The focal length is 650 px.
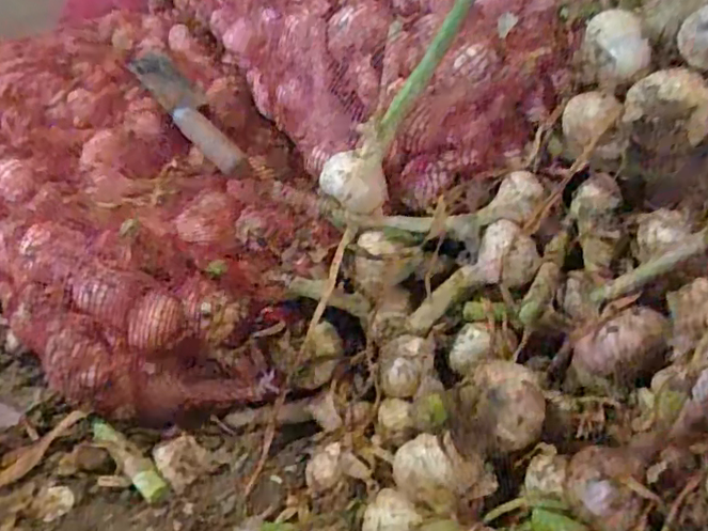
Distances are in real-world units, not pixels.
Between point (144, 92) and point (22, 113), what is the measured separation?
0.460 ft

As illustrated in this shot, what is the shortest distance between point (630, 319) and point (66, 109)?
0.597m

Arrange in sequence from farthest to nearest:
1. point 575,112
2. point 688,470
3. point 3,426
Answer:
point 3,426 > point 575,112 > point 688,470

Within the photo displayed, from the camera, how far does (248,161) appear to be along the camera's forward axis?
0.629 meters

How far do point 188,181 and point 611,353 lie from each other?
41.4 cm

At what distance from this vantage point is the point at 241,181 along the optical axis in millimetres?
634

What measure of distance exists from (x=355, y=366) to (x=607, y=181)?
251 mm

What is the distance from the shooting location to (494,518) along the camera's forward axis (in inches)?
17.35

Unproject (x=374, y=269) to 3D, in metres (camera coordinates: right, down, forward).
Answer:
(0.016, 0.003, 0.517)

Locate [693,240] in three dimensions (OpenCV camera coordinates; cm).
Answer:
(21.5, -1.6, 42.7)

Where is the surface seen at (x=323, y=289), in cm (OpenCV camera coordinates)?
(-2.6, 1.9, 53.1)

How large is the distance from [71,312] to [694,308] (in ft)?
1.515

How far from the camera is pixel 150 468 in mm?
533

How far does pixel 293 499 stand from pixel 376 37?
389 mm

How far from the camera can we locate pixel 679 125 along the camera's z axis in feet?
1.426

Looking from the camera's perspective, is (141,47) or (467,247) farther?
(141,47)

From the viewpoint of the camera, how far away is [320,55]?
59.1cm

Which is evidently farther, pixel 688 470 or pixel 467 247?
pixel 467 247

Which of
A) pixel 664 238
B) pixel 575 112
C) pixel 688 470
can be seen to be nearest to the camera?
pixel 688 470

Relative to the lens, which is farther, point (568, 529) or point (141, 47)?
point (141, 47)

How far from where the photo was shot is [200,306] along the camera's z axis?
0.506 metres

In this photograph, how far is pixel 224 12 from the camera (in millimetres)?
756

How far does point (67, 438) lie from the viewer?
1.799 feet
